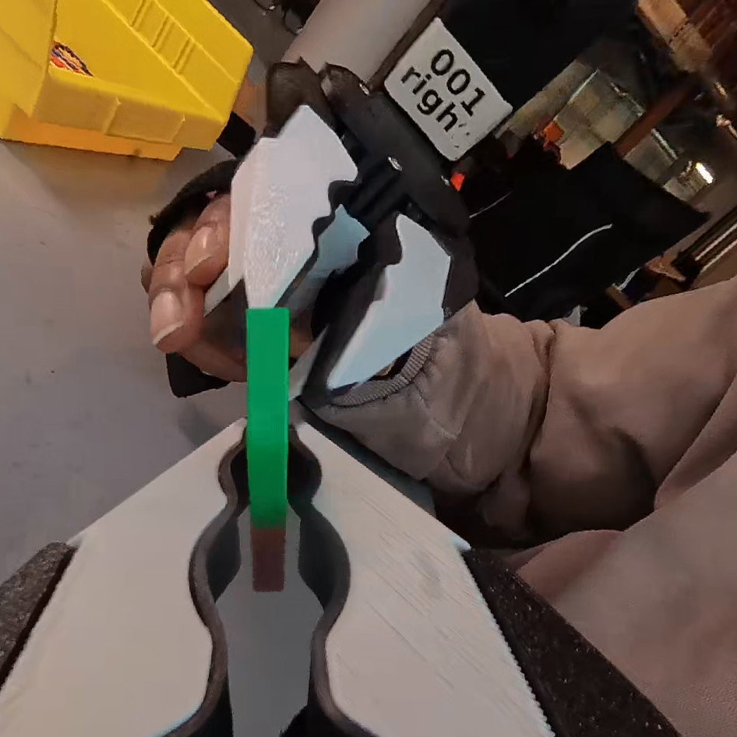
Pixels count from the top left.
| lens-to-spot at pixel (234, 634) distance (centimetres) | 22.1 |
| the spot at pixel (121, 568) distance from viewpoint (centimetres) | 8.3 |
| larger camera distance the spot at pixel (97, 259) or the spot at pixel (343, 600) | spot at pixel (97, 259) |
